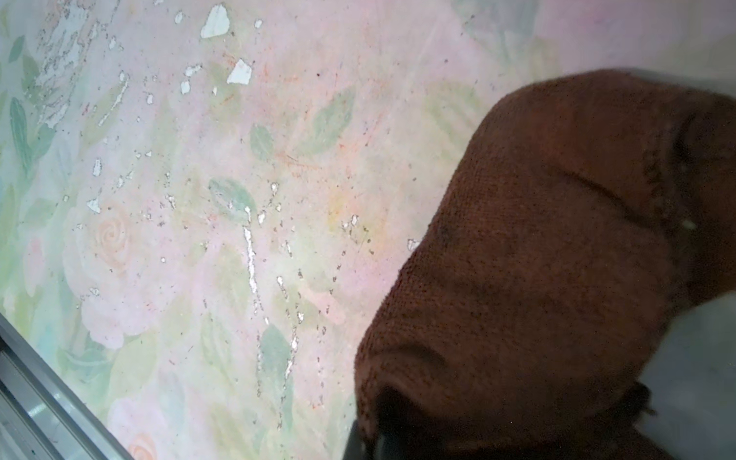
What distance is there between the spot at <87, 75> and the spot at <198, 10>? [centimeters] approx. 11.1 centimeters
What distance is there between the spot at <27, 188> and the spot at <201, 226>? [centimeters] approx. 19.9 centimeters
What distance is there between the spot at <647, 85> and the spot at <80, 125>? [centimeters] approx. 32.6 centimeters
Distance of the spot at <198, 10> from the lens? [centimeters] approx. 19.5 centimeters
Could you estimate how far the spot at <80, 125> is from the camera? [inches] approx. 9.3 inches
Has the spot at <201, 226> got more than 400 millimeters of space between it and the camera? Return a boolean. false
